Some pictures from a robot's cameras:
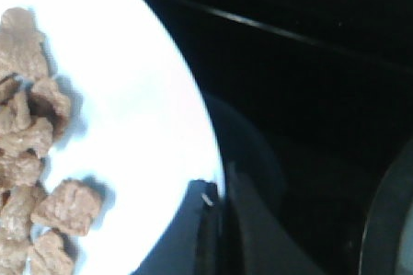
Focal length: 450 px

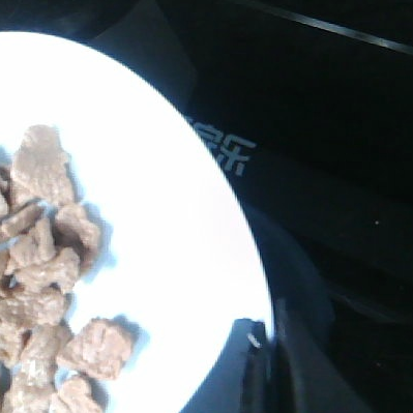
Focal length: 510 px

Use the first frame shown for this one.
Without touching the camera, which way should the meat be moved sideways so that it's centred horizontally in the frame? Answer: Right
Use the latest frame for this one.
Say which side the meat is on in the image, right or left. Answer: Left
